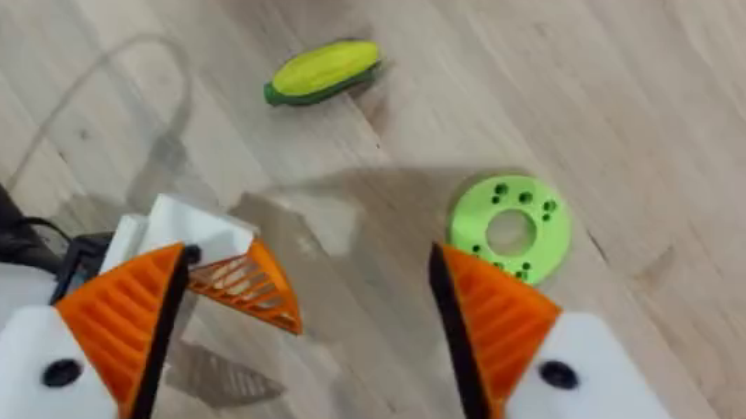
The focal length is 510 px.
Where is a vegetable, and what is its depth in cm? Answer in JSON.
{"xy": [326, 70], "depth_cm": 39.0}
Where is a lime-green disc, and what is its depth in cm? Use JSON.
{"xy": [508, 229], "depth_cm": 41.3}
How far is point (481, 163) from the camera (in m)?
0.413
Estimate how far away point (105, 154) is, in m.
0.445
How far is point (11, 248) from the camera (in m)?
0.271
